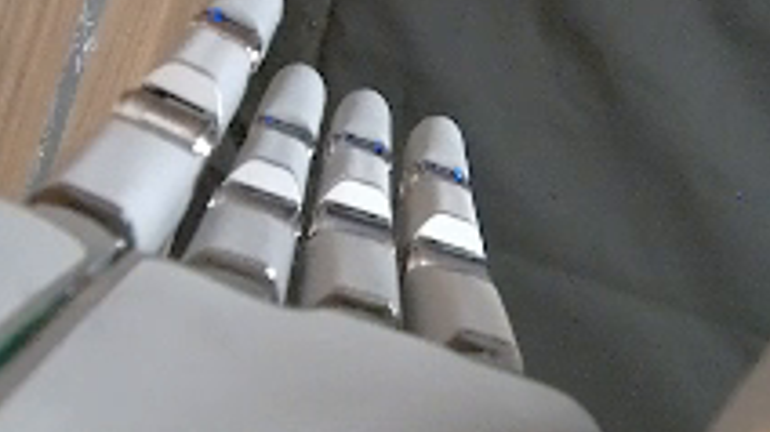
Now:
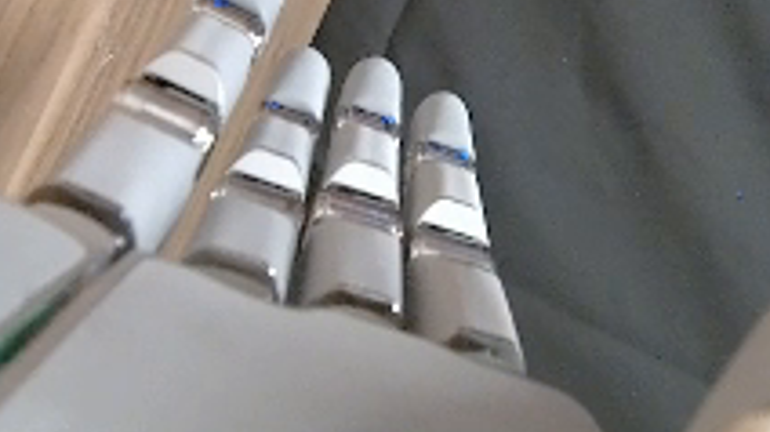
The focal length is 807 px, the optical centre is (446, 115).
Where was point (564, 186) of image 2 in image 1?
[531, 136]
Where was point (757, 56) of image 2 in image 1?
out of view
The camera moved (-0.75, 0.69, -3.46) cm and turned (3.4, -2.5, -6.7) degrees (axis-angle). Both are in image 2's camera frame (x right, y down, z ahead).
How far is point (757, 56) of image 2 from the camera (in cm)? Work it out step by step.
In image 1: out of view, so can't triangulate
Depth by eye: about 61.2 cm
